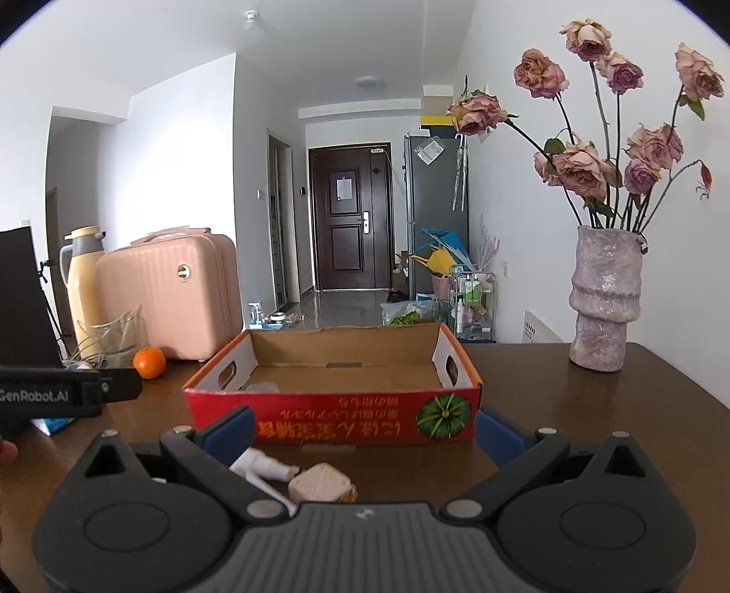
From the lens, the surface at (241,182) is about 270.2 centimeters away.
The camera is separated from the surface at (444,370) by 49.3 centimeters.
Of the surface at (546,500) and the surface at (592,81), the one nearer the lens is the surface at (546,500).
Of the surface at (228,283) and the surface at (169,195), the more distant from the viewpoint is the surface at (169,195).
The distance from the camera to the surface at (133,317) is 55.0 centimeters.
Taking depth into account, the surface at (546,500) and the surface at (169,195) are 342.0 centimeters apart.
